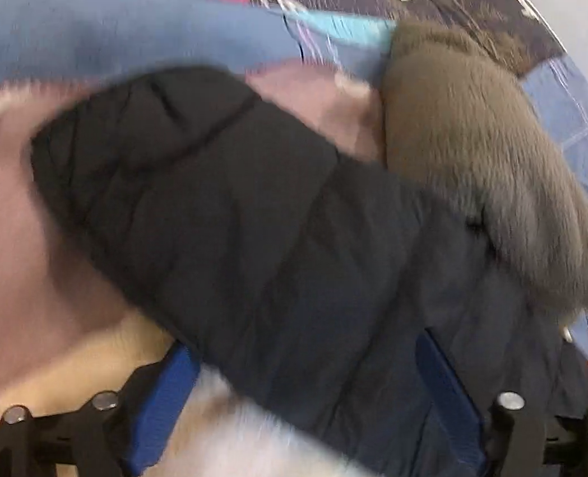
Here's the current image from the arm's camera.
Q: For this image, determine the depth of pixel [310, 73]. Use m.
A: Roughly 0.26 meters from the viewpoint.
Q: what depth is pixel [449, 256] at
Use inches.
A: About 7 inches.
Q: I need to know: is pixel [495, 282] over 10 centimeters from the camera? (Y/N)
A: Y
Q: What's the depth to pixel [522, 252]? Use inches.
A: About 8 inches.
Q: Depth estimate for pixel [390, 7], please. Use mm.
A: It's about 445 millimeters away.
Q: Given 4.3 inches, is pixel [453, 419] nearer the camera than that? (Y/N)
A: Y
